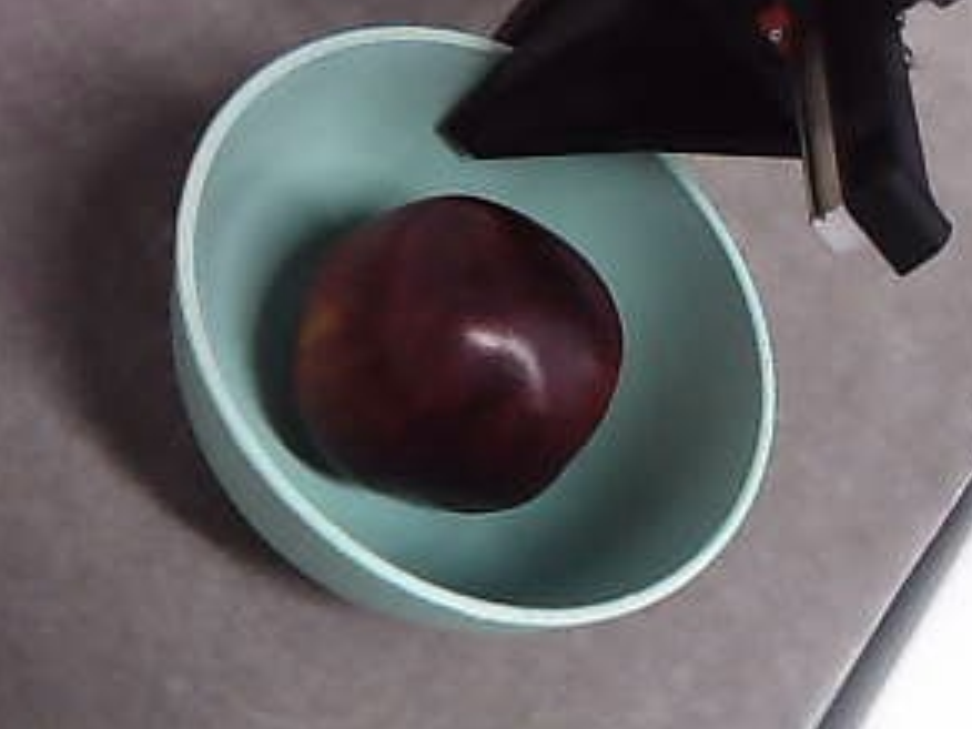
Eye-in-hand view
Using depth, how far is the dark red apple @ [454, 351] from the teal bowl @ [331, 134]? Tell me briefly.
The estimated distance from the teal bowl @ [331, 134] to the dark red apple @ [454, 351] is 6.2 centimeters.
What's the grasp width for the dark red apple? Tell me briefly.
A grasp on the dark red apple requires a jaw opening of about 5.8 centimeters.
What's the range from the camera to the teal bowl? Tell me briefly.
The estimated depth of the teal bowl from the camera is 30.2 centimeters.
